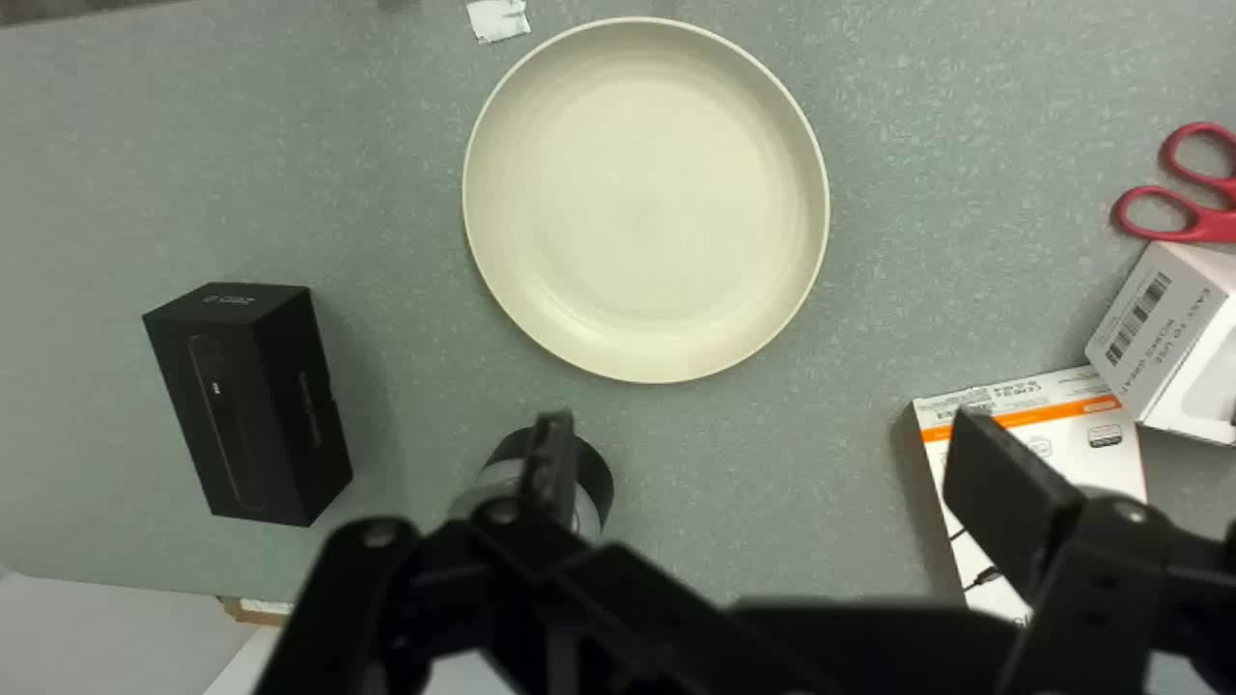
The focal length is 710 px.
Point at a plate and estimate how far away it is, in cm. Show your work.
Pixel: (645, 180)
Edge pixels: (463, 200), (828, 200)
Size in pixels = 828 - 463 = 365 px
Real size ≈ 25.2 cm
Depth = focal length · real size / size in pixels = 710 · 25.2 / 365 = 49.0 cm
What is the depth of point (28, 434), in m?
0.777
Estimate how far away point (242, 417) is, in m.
0.585
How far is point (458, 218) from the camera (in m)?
0.546
